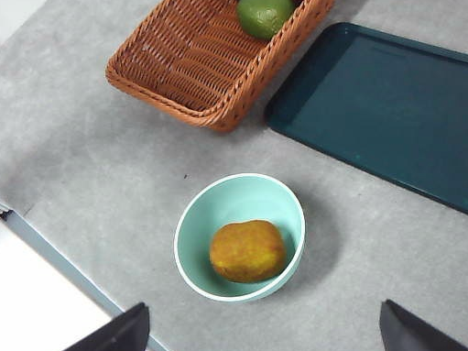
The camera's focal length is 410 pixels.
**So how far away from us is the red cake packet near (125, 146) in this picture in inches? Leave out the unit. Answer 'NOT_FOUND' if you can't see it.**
NOT_FOUND

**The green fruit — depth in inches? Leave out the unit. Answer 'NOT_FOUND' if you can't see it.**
18.3

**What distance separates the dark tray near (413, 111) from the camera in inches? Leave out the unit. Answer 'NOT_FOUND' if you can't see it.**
16.5

